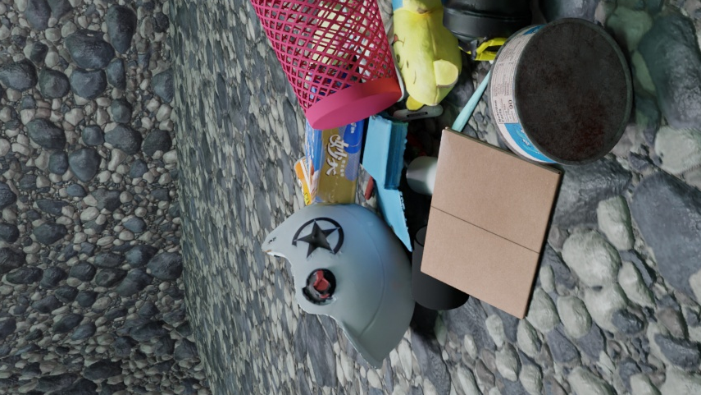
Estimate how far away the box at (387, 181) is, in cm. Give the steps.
Opposite edges: (403, 122), (407, 251)
Physical size ≈ 18.2 cm
Size in pixels = √((407 − 403)² + (251 − 122)²) = 129 px
Focal length ≈ 750 px
Distance = focal length × physical size / size in pixels = 750 × 18.2 / 129 = 105.8 cm
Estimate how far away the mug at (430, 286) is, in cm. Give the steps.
Opposite edges: (417, 230), (464, 304)
Physical size ≈ 11.7 cm
Size in pixels = √((464 − 417)² + (304 − 230)²) = 88 px
Distance = focal length × physical size / size in pixels = 750 × 11.7 / 88 = 99.7 cm
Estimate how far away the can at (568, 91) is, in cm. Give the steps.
Opposite edges: (561, 18), (561, 164)
Physical size ≈ 13.1 cm
Size in pixels = 164 − 18 = 146 px
Distance = focal length × physical size / size in pixels = 750 × 13.1 / 146 = 67.3 cm
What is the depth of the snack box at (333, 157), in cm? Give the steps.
Opposite edges: (333, 128), (333, 203)
Physical size ≈ 11.8 cm
Size in pixels = 203 − 128 = 75 px
Distance = focal length × physical size / size in pixels = 750 × 11.8 / 75 = 118.0 cm
